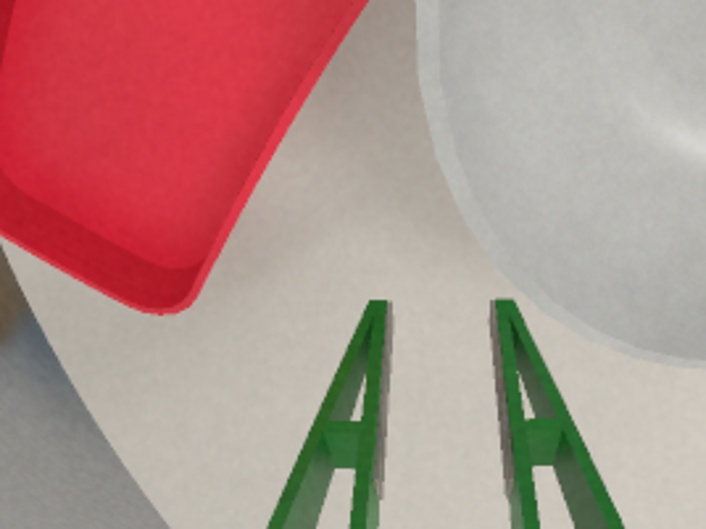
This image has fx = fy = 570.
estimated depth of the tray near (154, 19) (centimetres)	12.0
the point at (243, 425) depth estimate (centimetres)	23.2
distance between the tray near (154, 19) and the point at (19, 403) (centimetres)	246.0
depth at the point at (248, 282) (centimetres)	17.6
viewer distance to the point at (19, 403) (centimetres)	207.8
